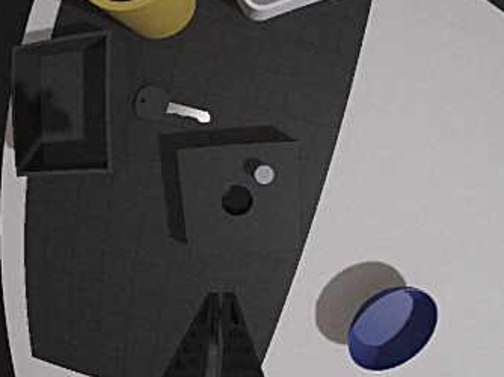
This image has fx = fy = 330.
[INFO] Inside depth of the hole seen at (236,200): 0.018 m
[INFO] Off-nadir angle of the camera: 13 degrees
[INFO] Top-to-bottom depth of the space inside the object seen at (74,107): 0.037 m
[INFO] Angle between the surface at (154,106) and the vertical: 90 degrees
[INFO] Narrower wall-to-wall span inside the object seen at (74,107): 0.071 m
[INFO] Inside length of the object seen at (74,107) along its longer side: 0.087 m
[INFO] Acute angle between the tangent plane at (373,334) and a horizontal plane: 0 degrees
